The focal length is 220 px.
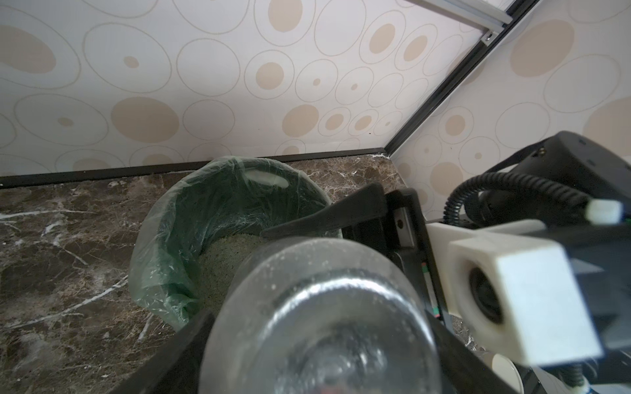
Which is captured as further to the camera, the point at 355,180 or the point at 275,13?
the point at 355,180

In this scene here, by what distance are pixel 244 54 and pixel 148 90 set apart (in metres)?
0.175

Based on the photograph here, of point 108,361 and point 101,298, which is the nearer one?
point 108,361

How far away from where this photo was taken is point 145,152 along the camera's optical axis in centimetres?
47.4

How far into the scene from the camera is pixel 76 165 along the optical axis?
1.419 feet

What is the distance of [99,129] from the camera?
0.399m

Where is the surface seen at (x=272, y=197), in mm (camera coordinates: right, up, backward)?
(-61, -1, -340)

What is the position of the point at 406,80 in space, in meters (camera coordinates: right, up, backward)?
(0.260, 0.303, -0.612)

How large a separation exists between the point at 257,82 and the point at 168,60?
15.3 centimetres

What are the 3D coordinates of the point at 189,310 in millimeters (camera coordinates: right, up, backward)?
(-111, -95, -198)

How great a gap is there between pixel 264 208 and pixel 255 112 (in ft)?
0.823

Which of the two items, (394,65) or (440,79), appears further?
(440,79)

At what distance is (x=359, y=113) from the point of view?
2.164ft

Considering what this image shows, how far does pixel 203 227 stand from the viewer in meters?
0.332

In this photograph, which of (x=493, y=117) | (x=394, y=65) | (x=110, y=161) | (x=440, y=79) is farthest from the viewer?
(x=440, y=79)

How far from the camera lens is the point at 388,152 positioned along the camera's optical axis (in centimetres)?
87.8

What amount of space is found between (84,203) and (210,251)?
24.6 centimetres

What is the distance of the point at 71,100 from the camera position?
1.137 ft

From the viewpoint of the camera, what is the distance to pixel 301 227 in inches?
5.28

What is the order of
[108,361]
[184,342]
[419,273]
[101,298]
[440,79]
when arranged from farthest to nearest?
1. [440,79]
2. [101,298]
3. [108,361]
4. [419,273]
5. [184,342]

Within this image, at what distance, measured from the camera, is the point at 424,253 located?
13.9cm

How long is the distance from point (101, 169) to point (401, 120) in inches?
33.17

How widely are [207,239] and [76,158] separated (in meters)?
0.310
